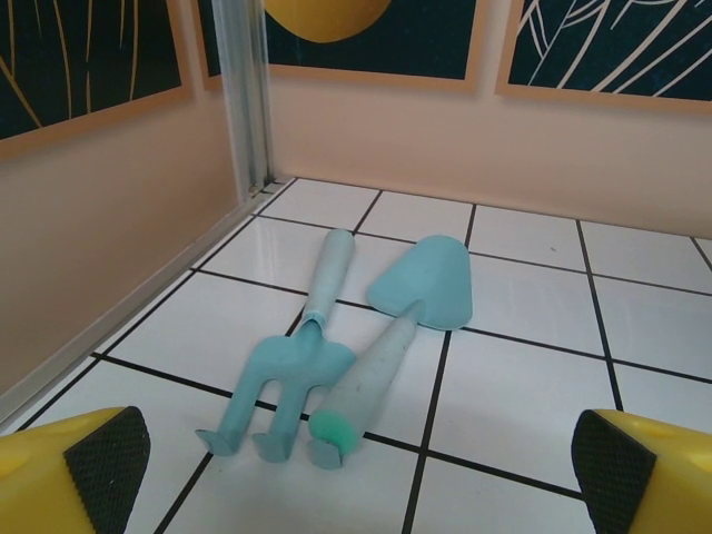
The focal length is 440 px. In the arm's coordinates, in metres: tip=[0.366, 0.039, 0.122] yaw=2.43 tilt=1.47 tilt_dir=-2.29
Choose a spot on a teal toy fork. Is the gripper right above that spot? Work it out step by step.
Teal toy fork: at (295, 356)
Where the gripper would land: below the picture
Error right in the picture ≈ -0.033 m
Error up in the picture ≈ 0.129 m
Picture right, in the arm's axes = (cos(yaw), sin(yaw)) = (cos(2.43), sin(2.43)) = (-0.757, 0.653)
Picture up, in the arm's axes = (-sin(yaw), cos(yaw)) = (-0.653, -0.757)
Move = error right × picture right + error up × picture up = -0.033 × (-0.757, 0.653) + 0.129 × (-0.653, -0.757) = (-0.059, -0.119) m
Target = tip + move = (0.366, 0.039) + (-0.059, -0.119) = (0.307, -0.080) m
Length of the move = √((-0.059)² + (-0.119)²) = 0.133 m
Lined up (within 0.02 m)? 0.133 ≥ 0.02, so no
